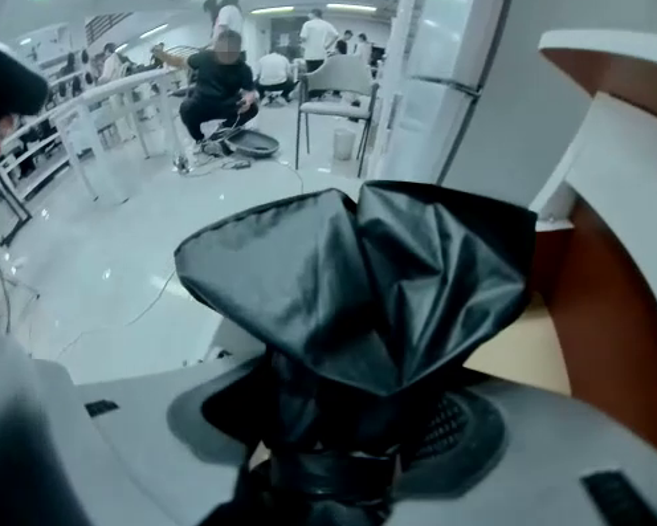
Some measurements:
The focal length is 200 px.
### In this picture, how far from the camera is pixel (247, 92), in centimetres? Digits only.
154.7

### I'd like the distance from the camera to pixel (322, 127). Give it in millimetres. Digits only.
2100

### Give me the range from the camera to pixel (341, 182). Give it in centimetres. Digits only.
134.0

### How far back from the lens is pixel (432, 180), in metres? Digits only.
0.326

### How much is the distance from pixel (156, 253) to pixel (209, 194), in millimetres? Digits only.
528

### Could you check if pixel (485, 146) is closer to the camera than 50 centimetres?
yes

